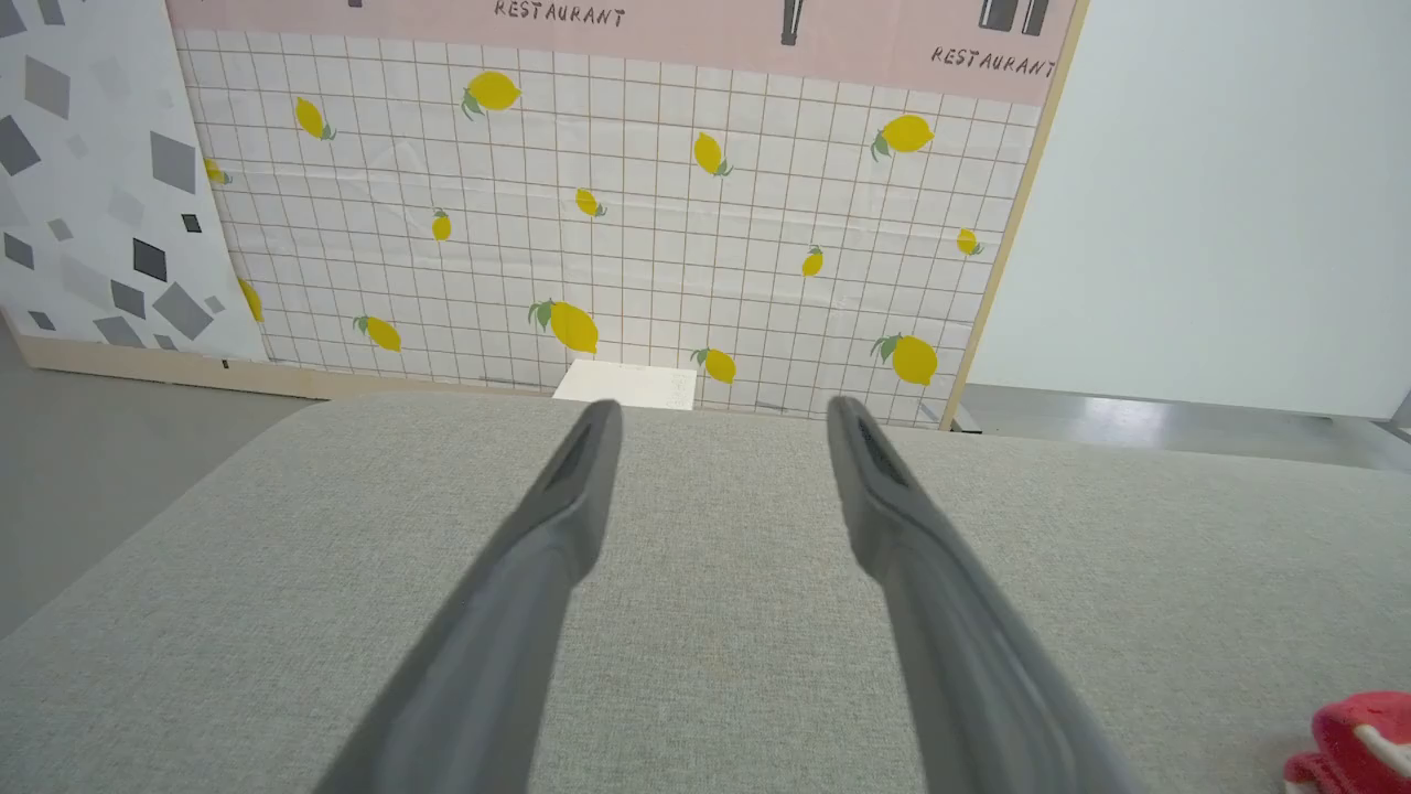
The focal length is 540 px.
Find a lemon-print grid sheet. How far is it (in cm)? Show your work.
Pixel: (668, 249)
Endpoints: (216, 190), (991, 263)
Apparent size = sqrt((991 - 216)^2 + (263 - 190)^2) = 778 px
Real size: about 123.3 cm
Distance = focal length * real size / apparent size = 540 * 123.3 / 778 = 85.6 cm
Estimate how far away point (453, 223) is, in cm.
85.2
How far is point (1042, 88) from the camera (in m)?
0.734
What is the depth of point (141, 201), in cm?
84.4
